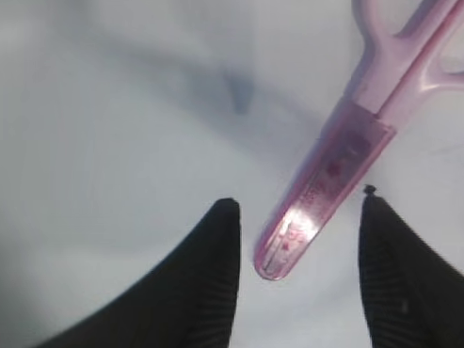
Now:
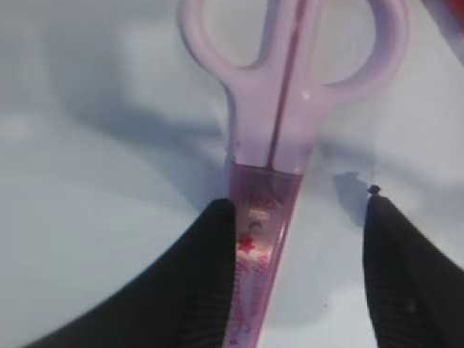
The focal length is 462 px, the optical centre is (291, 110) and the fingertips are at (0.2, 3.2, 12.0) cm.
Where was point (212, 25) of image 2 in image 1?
out of view
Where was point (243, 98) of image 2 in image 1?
[382, 57]
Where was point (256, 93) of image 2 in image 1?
[393, 57]
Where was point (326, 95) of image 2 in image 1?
[441, 79]
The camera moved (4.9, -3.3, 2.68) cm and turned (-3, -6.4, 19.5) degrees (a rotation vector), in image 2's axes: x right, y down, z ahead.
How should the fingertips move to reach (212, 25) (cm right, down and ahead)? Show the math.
Same point in image 1: out of view, so can't triangulate
Depth by eye ~ 11.4 cm
Right of the camera = (x - centre x) * depth / focal length = (212 - 291) * 11.4 / 462 = -1.9 cm
Down from the camera = (y - centre y) * depth / focal length = (25 - 110) * 11.4 / 462 = -2.1 cm
Offset = (right, down, depth) - fingertips = (-1.9, -2.1, 11.4) - (0.2, 3.2, 12.0) = (-2.1, -5.3, -0.6) cm
Is that point where the fingertips would close? no
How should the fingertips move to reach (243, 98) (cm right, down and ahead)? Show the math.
Same point in image 1: (382, 57)
Lens distortion: small
With the camera's turn undone = (382, 57) rotated by (3, 6.4, -19.5) degrees = (409, -6)
Shift in x = 409 - 243 = 166 px
Pixels from centre = 409 - 291 = 118 px
Depth = (focal length * move right - pixels from centre * move ahead) / shift = (462 * 4.9 - 118 * 2.68) / 166 = (2263.8 - 316.24) / 166 = 1947.56 / 166 = 11.7 cm
Right of the camera = (x - centre x) * depth / focal length = (243 - 291) * 11.7 / 462 = -1.2 cm
Down from the camera = (y - centre y) * depth / focal length = (98 - 110) * 11.7 / 462 = -0.3 cm
Offset = (right, down, depth) - fingertips = (-1.2, -0.3, 11.7) - (0.2, 3.2, 12.0) = (-1.4, -3.5, -0.3) cm
Is that point where the fingertips would close? no
